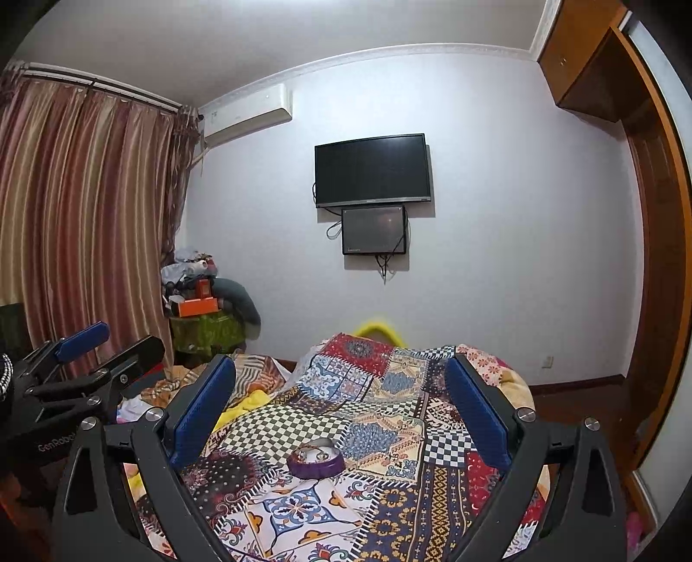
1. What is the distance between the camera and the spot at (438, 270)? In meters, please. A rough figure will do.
approx. 1.5 m
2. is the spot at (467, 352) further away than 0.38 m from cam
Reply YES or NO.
YES
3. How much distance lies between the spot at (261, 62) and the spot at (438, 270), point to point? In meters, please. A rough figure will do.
approx. 2.1 m
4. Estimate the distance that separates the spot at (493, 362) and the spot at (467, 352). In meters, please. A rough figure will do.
approx. 0.1 m
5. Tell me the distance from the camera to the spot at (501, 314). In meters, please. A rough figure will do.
approx. 1.4 m
